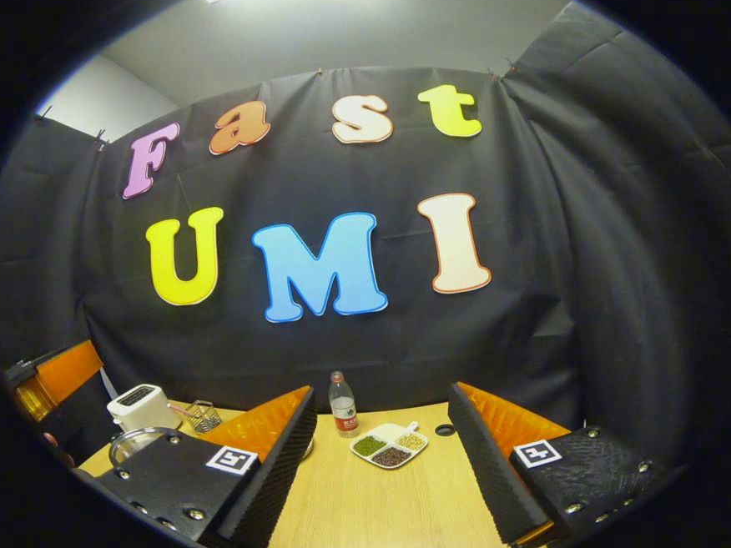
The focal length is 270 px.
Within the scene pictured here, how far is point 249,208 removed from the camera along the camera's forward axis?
2.353 ft

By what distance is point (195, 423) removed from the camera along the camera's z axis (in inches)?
22.29

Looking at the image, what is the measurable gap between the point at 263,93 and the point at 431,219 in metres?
0.802

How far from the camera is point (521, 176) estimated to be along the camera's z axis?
26.79 inches

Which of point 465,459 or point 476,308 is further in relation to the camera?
point 476,308

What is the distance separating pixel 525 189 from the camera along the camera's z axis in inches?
26.62

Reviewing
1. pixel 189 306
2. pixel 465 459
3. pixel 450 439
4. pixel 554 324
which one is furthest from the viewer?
pixel 189 306

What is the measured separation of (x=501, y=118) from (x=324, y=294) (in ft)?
2.901

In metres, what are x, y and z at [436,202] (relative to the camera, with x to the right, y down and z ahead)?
(0.196, -0.227, 0.699)

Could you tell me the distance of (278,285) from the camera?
2.361 feet

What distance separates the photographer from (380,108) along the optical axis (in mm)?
712

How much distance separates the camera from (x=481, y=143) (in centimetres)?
69.5

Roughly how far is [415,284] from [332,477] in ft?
1.962

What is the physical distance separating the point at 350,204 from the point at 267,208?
0.798 feet

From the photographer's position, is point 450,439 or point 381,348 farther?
point 381,348

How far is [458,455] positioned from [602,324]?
520mm

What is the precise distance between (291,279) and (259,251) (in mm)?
133

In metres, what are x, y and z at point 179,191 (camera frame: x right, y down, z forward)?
(-0.632, -0.321, 0.707)

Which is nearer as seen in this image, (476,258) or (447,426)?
(447,426)

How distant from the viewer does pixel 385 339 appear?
71.6cm

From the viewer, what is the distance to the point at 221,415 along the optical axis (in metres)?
0.684

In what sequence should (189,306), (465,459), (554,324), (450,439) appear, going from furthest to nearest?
(189,306)
(554,324)
(450,439)
(465,459)

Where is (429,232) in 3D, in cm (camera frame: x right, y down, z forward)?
(17.3, -13.0, 70.7)
